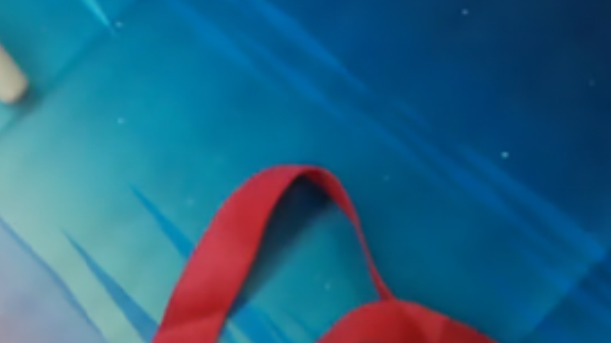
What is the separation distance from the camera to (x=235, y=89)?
1.413ft

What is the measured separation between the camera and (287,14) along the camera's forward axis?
0.432m

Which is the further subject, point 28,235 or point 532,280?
point 532,280

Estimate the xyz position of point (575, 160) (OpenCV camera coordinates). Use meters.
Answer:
(0.113, -0.005, 0.455)

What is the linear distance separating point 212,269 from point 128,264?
3.5 cm

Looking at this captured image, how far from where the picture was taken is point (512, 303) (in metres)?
0.453

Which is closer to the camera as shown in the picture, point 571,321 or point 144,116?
point 144,116

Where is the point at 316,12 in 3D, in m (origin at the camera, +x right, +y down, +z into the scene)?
(0.005, -0.067, 0.434)

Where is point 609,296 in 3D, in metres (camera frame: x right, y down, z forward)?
(0.127, 0.052, 0.459)

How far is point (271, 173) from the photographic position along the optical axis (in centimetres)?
43.1

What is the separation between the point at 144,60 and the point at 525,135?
16.4cm

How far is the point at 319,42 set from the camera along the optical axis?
435mm

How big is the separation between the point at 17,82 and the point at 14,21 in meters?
0.028

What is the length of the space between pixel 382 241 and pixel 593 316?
9.4cm

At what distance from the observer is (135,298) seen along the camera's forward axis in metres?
0.429

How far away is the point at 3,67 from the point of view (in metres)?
0.401

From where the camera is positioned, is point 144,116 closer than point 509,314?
Yes

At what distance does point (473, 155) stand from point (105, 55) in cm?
16.1

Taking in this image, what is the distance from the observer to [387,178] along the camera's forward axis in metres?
0.443

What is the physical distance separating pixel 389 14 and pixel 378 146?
0.183ft

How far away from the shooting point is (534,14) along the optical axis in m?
0.449
